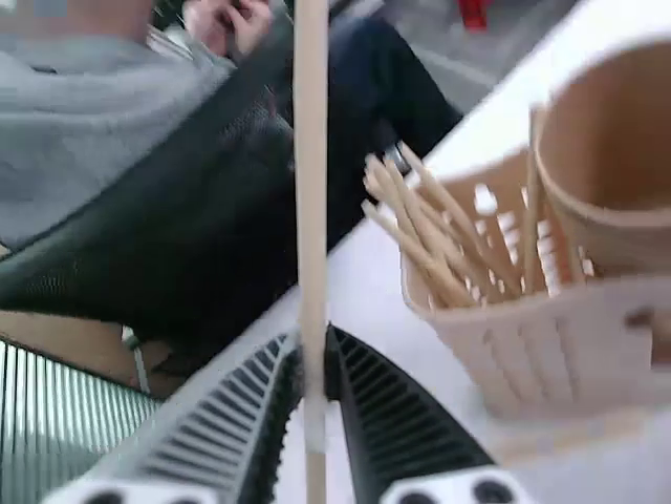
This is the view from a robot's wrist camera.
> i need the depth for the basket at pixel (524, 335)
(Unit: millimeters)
219 millimeters
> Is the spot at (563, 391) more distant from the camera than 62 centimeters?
no
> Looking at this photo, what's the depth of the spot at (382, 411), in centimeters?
9.9 centimeters
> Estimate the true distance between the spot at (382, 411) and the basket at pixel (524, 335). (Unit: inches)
5.7 inches
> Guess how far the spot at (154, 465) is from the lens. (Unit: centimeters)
8.2 centimeters
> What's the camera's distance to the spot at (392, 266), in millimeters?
434 millimeters
